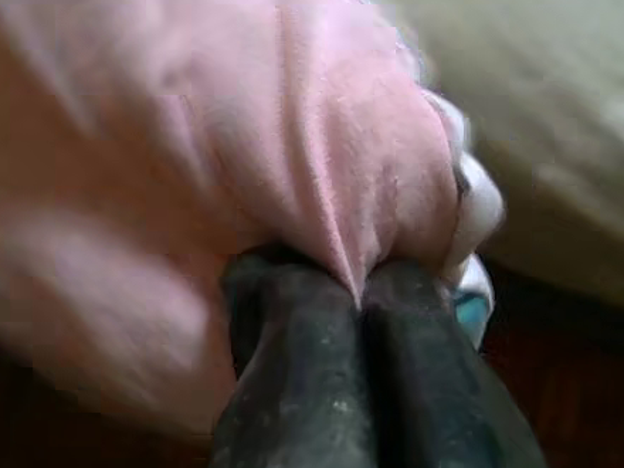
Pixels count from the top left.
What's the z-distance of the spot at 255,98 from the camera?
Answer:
87 mm
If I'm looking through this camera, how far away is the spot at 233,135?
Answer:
86 mm
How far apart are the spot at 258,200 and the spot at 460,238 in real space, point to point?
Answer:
35 mm
